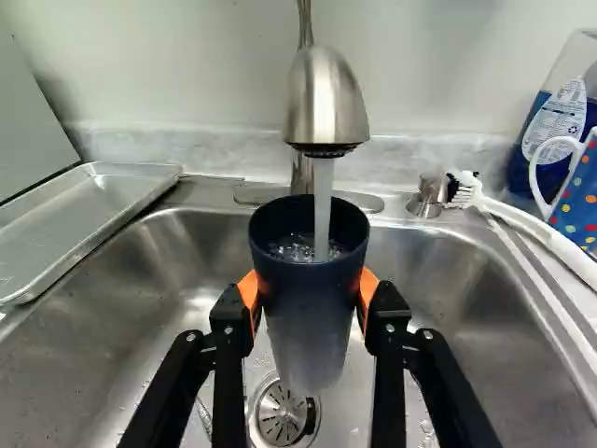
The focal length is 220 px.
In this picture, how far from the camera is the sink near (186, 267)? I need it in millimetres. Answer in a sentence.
The z-distance from the camera to the sink near (186, 267) is 425 mm.
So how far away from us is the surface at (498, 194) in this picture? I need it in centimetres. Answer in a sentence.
Looking through the camera, the surface at (498, 194) is about 38.9 cm away.
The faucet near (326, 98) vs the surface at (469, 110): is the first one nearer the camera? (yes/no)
yes
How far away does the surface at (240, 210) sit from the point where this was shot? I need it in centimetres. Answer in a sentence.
The depth of the surface at (240, 210) is 36.9 cm.
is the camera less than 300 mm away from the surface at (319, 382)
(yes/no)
yes
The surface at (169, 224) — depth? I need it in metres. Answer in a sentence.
The z-distance from the camera to the surface at (169, 224) is 0.377 m.
